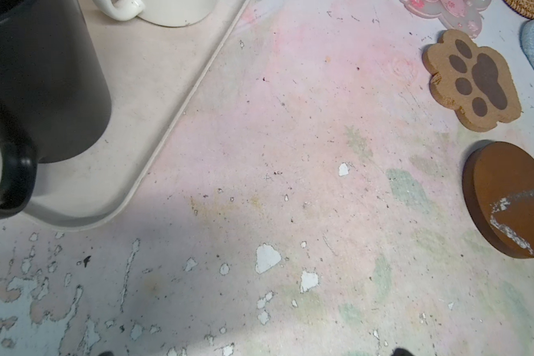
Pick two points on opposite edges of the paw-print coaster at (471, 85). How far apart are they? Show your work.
Actual size ≈ 12.1 cm
Edge pixels: (432, 45), (515, 119)
Size in pixels = √((515 − 432)² + (119 − 45)²) = 111 px
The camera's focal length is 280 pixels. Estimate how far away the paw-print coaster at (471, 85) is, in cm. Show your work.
Distance from the camera = focal length × actual size ÷ size in pixels = 280 × 12.1 ÷ 111 = 30.5 cm
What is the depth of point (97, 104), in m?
0.17
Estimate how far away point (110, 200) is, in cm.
18.2
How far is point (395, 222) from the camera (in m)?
0.24
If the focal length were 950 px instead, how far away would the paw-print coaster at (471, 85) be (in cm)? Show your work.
Distance from the camera = focal length × actual size ÷ size in pixels = 950 × 12.1 ÷ 111 = 103.6 cm
